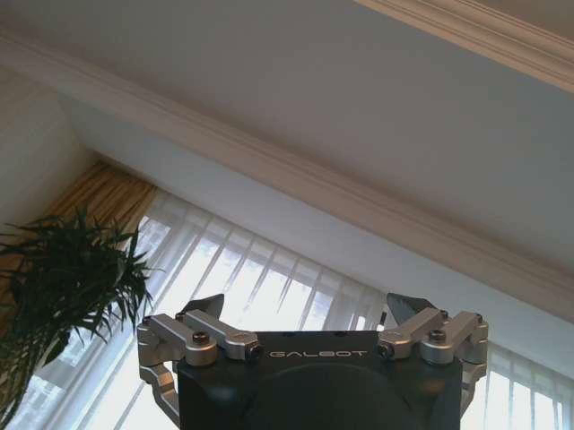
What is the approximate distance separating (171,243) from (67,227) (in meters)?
0.995

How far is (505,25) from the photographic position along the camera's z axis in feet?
3.859

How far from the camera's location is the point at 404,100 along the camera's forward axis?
4.822 ft

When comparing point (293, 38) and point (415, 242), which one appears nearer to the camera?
point (293, 38)

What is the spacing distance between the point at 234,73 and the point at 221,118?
0.363 meters

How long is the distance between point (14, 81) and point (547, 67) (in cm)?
256.7

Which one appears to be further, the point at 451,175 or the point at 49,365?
the point at 49,365

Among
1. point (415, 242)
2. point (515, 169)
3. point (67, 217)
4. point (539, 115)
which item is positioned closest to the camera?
point (539, 115)

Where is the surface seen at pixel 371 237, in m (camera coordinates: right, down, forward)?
(0.462, 0.105, 1.976)

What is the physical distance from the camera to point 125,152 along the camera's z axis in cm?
232.6

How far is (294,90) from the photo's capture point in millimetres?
1658

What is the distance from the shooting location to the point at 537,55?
118.1 centimetres

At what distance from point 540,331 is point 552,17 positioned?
5.705 ft

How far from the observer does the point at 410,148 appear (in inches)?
65.92

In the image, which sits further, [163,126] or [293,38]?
[163,126]

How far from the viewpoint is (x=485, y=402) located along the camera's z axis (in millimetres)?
2498

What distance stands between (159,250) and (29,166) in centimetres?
95.4

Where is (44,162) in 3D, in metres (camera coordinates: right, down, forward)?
(-1.538, -0.355, 2.200)

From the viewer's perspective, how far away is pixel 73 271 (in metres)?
1.584

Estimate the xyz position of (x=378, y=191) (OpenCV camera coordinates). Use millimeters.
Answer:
(506, -158, 2012)

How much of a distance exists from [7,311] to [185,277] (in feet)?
3.339

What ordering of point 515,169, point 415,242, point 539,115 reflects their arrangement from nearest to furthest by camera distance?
point 539,115
point 515,169
point 415,242

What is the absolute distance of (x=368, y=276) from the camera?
2.432 m
